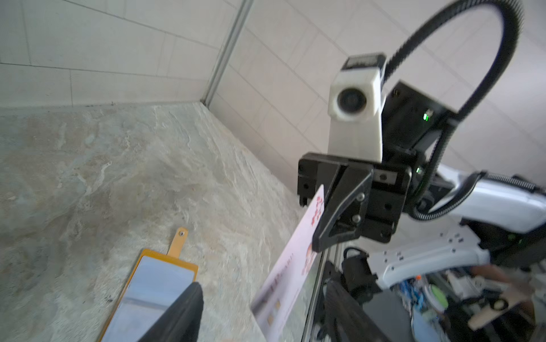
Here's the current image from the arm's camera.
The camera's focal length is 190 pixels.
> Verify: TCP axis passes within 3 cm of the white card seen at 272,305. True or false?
true
